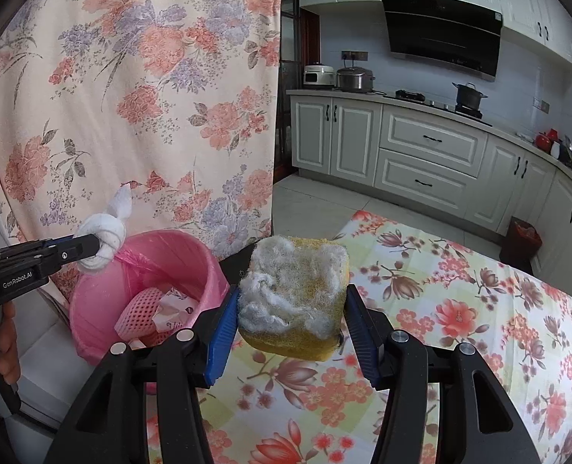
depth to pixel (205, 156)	48.4 cm.
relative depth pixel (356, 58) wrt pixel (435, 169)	32.3 cm.
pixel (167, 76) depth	32.6 cm.
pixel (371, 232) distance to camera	44.3 cm.
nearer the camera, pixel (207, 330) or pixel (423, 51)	Pixel (207, 330).
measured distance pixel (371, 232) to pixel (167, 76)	49.9 cm.
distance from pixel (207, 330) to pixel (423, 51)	212.9 cm.
